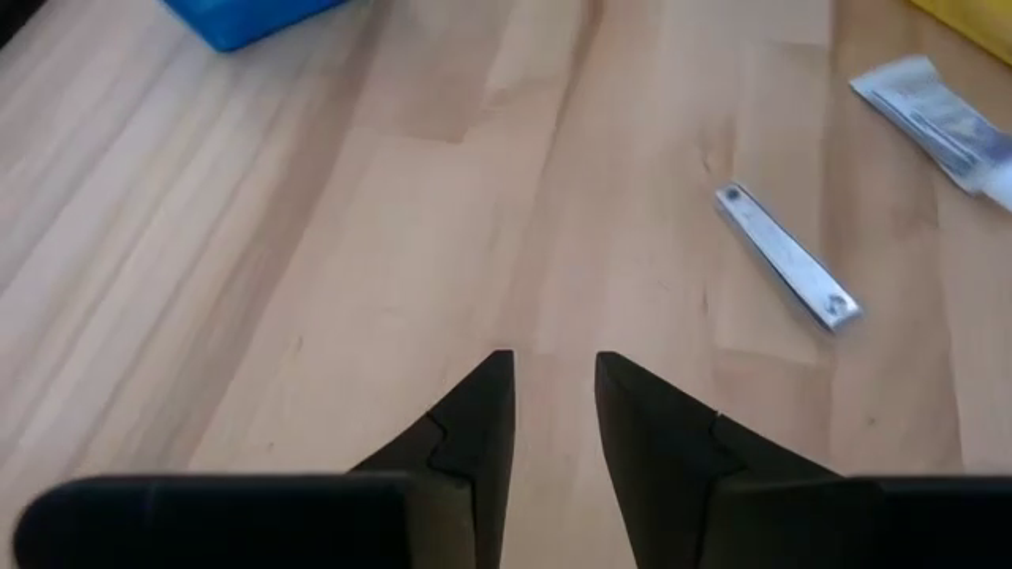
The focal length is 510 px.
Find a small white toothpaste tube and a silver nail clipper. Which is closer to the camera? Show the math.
Small white toothpaste tube: pixel (905, 89), depth: about 25.6 cm
Silver nail clipper: pixel (827, 301), depth: about 20.7 cm
Compare the depths: 20.7 < 25.6
Answer: silver nail clipper
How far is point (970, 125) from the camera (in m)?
0.236
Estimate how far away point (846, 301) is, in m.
0.204
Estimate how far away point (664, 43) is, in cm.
29.4
